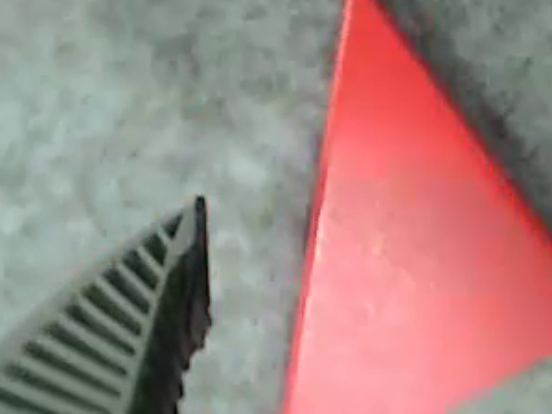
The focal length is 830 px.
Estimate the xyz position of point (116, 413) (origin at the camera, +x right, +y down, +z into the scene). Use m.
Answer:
(-0.016, 0.020, 0.086)

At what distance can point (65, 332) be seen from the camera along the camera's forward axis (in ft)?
0.314

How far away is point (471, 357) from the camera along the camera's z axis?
0.492 ft

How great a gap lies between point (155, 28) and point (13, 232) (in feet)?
0.154

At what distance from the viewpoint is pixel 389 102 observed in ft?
0.436

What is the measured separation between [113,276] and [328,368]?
0.060 metres

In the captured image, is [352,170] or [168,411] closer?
[168,411]

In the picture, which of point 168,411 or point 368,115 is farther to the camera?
point 368,115

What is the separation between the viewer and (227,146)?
146 millimetres

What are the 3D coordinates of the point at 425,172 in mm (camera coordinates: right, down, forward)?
(25, -6, 137)

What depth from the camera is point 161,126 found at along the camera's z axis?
146mm

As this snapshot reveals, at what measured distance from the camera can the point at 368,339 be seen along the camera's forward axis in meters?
0.150

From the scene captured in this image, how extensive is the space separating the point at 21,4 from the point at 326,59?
0.172ft

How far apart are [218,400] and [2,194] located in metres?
0.056

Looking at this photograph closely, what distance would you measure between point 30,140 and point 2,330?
0.122ft

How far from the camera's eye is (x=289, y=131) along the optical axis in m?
0.144

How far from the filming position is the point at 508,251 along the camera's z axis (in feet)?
0.464

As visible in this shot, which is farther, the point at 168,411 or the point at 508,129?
the point at 508,129

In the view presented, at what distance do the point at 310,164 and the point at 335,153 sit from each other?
10 mm

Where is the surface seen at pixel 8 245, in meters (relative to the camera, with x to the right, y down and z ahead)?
(-0.049, 0.007, 0.156)

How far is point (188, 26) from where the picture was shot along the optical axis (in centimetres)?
13.8
